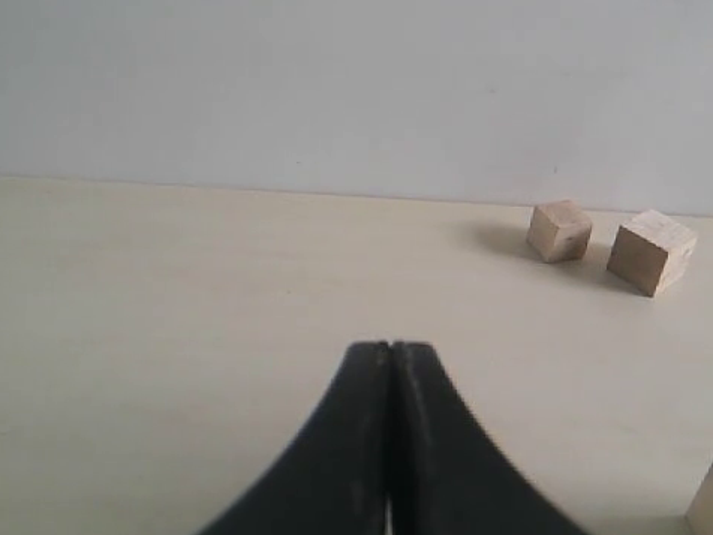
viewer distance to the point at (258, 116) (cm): 67.7
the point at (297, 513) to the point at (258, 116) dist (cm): 63.1
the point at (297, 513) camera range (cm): 7.3
